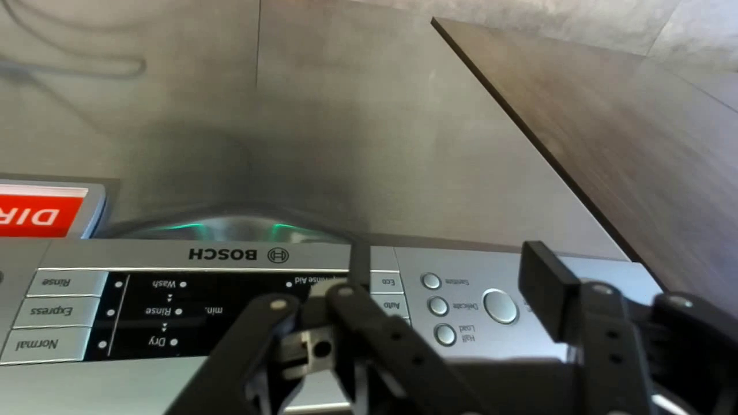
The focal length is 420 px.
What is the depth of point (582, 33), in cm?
94.8
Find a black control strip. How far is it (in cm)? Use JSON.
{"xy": [202, 313], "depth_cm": 20.4}
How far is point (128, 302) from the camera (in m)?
0.199
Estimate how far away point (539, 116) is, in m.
0.521
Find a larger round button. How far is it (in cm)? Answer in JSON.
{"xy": [501, 306], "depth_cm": 25.0}
